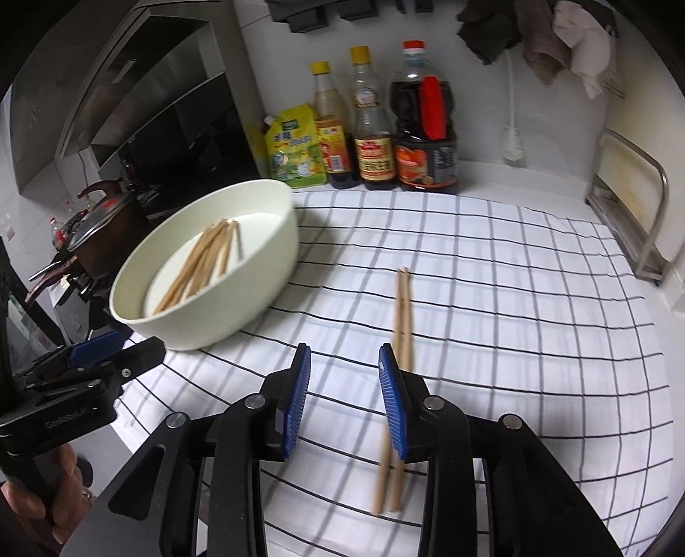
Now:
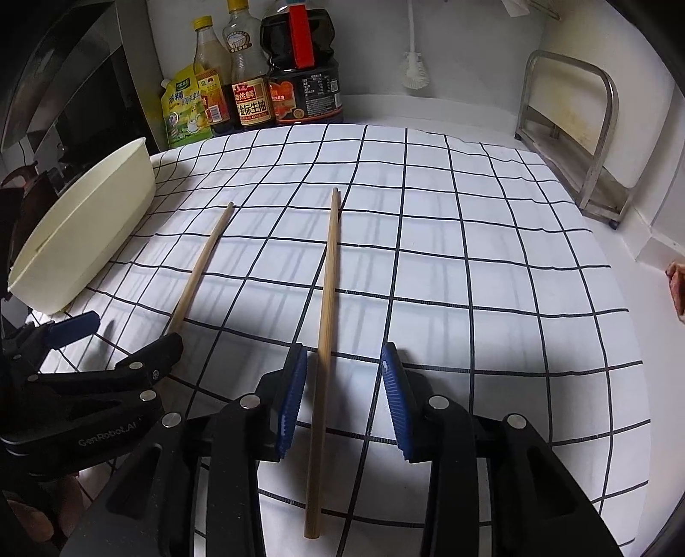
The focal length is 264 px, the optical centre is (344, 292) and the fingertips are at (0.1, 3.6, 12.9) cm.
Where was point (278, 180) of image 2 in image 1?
[434, 250]
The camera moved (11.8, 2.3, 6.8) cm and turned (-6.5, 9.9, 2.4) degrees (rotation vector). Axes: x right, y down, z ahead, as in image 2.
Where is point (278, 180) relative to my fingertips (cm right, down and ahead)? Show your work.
Match in image 1: (434, 250)
Lens distortion: too large to triangulate
Depth ~ 24.2 cm
Right of the camera ~ -6.5 cm
Down from the camera ~ -11.2 cm
From the fingertips = (right, down, depth) - fingertips = (-6.5, -11.2, 24.2) - (0.1, 3.6, 12.9) = (-6.6, -14.8, 11.3) cm
Would the fingertips close on that exact spot? no
